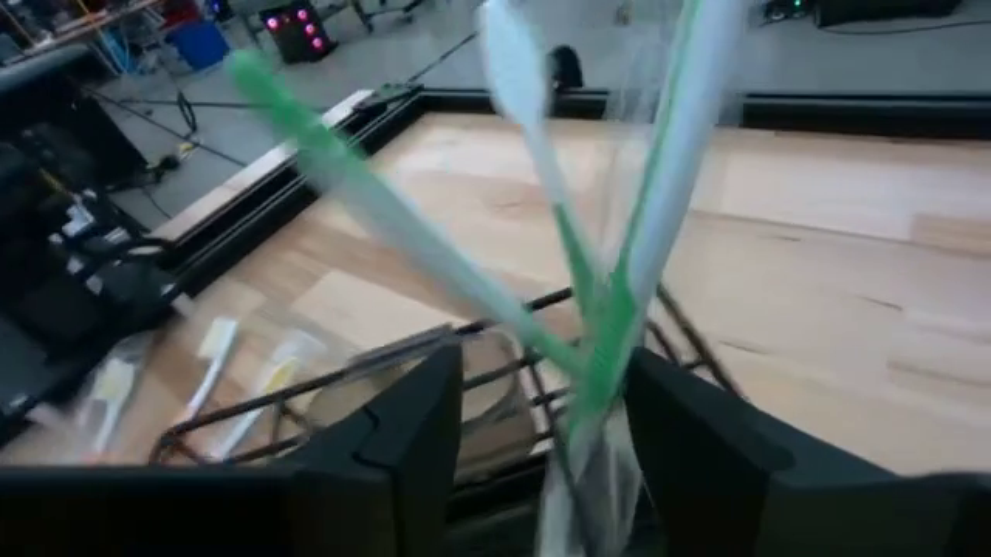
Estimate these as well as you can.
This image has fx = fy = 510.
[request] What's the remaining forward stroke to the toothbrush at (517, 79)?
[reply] About 4.0 cm.
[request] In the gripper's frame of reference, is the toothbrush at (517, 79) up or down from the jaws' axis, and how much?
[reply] Up by 5.9 cm.
